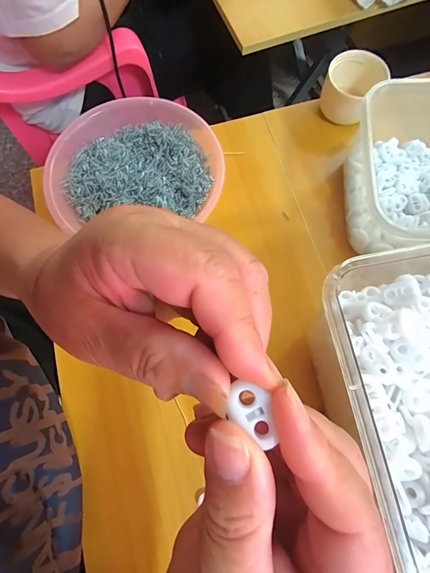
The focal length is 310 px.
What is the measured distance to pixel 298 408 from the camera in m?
0.09

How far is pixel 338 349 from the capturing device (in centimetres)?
18.0

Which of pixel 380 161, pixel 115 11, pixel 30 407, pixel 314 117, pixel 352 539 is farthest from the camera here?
pixel 115 11

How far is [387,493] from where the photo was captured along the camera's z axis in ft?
0.51

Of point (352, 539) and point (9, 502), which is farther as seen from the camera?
point (9, 502)

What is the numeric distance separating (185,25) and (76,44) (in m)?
0.26

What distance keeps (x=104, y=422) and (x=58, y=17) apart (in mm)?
487

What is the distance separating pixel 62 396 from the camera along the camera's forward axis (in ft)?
1.01

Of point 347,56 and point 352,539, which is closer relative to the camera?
point 352,539

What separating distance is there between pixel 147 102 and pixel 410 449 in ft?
1.33

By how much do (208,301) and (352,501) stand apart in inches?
2.73

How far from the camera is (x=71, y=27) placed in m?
0.40

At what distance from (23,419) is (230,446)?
0.20 meters

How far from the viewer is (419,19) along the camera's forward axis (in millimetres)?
1067

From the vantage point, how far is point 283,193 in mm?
359

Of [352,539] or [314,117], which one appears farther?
[314,117]

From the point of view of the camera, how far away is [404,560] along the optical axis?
15.0 centimetres

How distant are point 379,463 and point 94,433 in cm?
25.3

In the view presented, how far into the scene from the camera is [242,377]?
9.5cm

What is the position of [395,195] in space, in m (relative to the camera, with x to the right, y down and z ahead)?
(0.194, -0.098, 0.334)

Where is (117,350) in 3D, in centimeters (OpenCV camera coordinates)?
(-3.4, 2.2, 10.7)

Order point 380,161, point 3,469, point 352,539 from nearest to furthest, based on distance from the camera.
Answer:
point 352,539 < point 3,469 < point 380,161

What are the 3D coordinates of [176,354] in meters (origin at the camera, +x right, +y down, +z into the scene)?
(-0.012, 0.022, 0.100)
